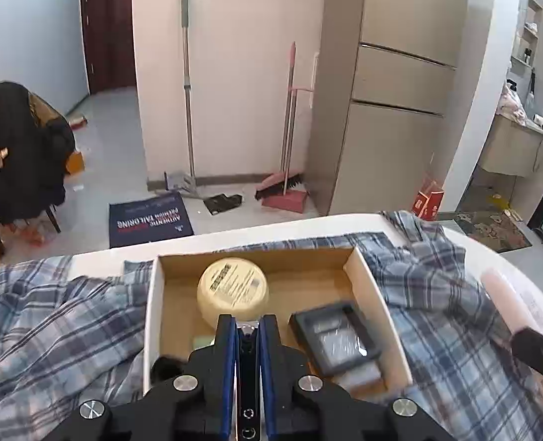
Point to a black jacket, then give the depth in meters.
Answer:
(3, 157), 0.875 meters

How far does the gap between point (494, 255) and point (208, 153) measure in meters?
1.502

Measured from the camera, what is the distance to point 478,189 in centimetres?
226.0

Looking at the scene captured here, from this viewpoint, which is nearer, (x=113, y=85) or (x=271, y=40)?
(x=271, y=40)

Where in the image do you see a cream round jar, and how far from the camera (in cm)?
[233, 289], 28.7 cm

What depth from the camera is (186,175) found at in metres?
1.706

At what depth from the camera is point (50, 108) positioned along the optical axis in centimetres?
100.7

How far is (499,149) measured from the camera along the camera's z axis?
4.981 ft

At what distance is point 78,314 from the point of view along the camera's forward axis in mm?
266

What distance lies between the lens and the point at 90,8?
2.703 meters

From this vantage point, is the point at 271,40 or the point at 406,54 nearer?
the point at 406,54

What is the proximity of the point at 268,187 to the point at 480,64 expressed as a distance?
53.98 inches

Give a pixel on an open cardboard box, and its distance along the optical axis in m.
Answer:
[376,297], 0.313 m

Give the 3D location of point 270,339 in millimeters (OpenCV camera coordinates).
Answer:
(0, 39, 95)

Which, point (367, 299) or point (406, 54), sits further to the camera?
point (406, 54)

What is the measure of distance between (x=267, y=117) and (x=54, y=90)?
251.7 centimetres

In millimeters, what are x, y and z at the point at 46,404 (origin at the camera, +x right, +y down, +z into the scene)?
(-208, 169, 188)

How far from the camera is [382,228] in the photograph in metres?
0.476

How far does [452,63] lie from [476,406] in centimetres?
136.8

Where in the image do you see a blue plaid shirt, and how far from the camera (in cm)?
(58,337), 24.3 cm

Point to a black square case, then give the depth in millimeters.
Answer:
(339, 342), 276 millimeters

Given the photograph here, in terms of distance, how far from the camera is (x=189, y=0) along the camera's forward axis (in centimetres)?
115.0

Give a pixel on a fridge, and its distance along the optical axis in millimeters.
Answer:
[401, 73], 1093 millimeters
